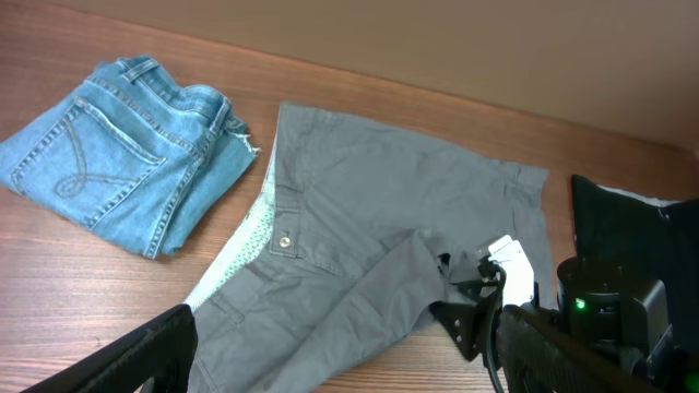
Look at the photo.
Relative to my gripper, is the cloth @ 134,153 on the left or the right?
Left.

I need the approach-axis distance from the fingertips to the cloth @ 134,153.
Around 342 millimetres.

